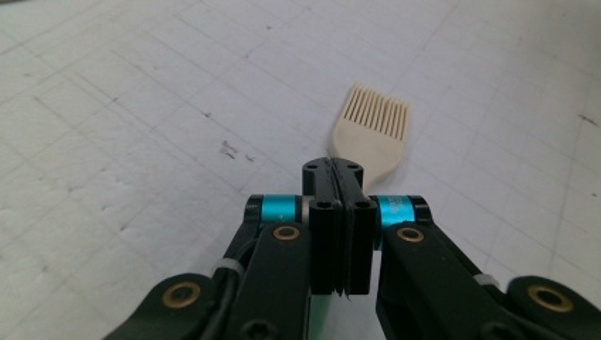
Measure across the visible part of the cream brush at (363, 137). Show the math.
Real span ≈ 3.4 cm
Edge pixels: (334, 126), (403, 153)
Apparent span = √((403 - 334)² + (153 - 126)²) = 74 px
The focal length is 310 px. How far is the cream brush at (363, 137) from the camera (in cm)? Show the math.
Distance from the camera = focal length × real span / apparent span = 310 × 3.4 / 74 = 14.2 cm
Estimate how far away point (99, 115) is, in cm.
13.0
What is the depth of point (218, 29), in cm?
16.6
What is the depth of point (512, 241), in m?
0.129
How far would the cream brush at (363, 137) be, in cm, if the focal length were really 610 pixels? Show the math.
Distance from the camera = focal length × real span / apparent span = 610 × 3.4 / 74 = 28.0 cm
